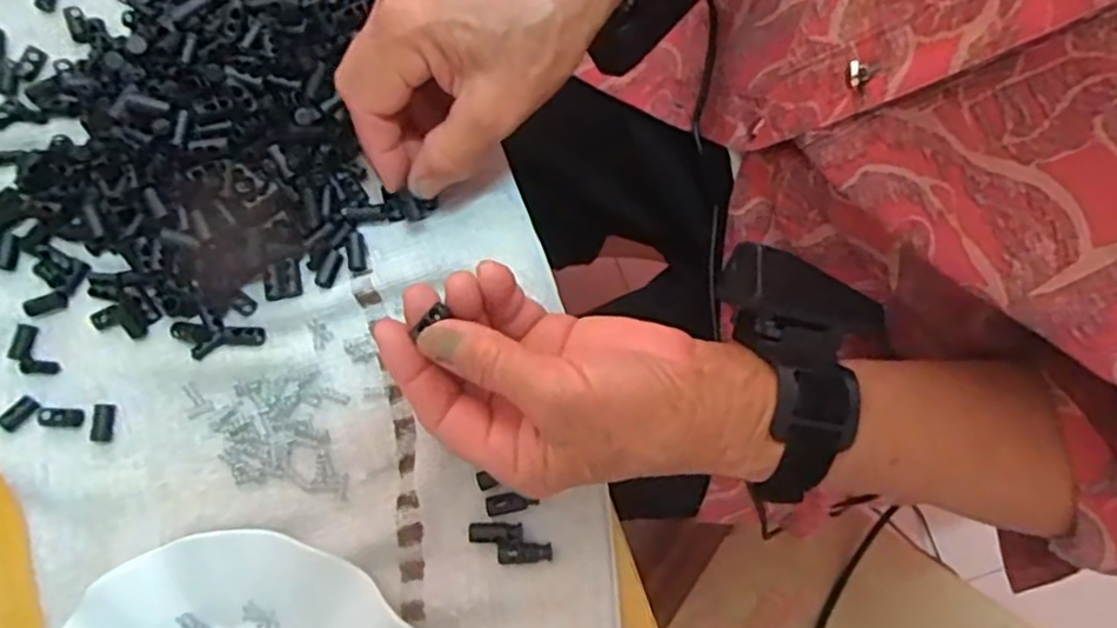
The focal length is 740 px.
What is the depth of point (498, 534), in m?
0.335
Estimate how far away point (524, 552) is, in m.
0.334
